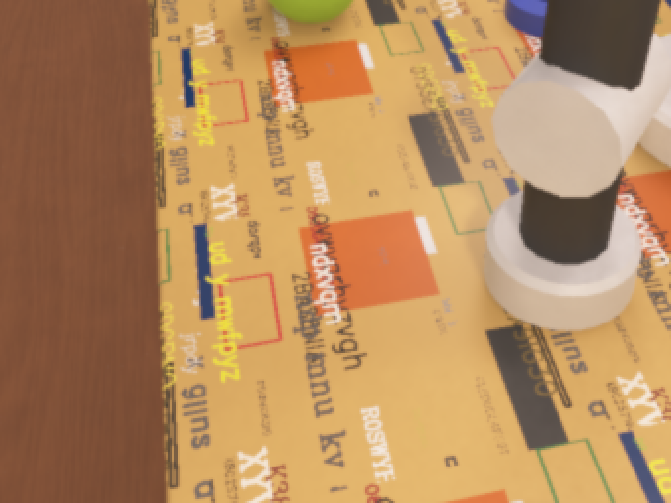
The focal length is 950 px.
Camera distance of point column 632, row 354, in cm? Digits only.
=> 48.1
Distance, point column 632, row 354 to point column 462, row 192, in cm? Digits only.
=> 14.8
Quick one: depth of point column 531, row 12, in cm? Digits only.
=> 67.7
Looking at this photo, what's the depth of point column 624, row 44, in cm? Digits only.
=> 38.2
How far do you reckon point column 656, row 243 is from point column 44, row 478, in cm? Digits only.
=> 120.3
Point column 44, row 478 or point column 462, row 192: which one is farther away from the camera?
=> point column 44, row 478
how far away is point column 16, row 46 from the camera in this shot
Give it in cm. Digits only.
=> 234.4
